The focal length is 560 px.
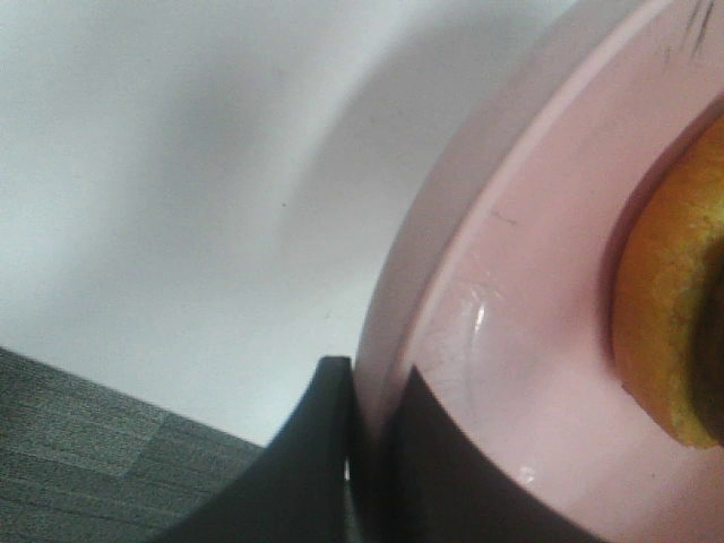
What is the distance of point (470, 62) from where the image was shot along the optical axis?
21.9 centimetres

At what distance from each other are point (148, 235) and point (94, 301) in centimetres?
2.5

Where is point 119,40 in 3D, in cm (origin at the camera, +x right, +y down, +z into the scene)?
(-6.6, -5.7, 15.4)

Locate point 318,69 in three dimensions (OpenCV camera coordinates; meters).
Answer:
(-0.014, -0.059, 0.187)

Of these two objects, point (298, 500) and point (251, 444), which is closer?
point (298, 500)

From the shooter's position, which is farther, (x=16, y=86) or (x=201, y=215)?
(x=201, y=215)

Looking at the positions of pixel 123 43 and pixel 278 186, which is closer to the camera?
pixel 123 43

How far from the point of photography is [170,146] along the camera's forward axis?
17.0cm

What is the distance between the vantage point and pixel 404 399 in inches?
3.72

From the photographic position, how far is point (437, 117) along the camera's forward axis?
0.219 meters

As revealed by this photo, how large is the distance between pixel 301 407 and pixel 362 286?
0.437 feet

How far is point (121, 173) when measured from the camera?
165 mm

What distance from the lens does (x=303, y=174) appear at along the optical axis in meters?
0.196

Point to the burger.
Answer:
(668, 318)

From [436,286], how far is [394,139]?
13.9 cm

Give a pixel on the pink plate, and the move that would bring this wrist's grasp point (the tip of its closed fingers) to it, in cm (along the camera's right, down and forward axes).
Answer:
(498,341), offset (2.9, -1.1, 0.3)

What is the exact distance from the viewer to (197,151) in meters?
0.175

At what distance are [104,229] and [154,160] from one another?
2.5 cm

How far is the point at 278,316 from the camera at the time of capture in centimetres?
20.8
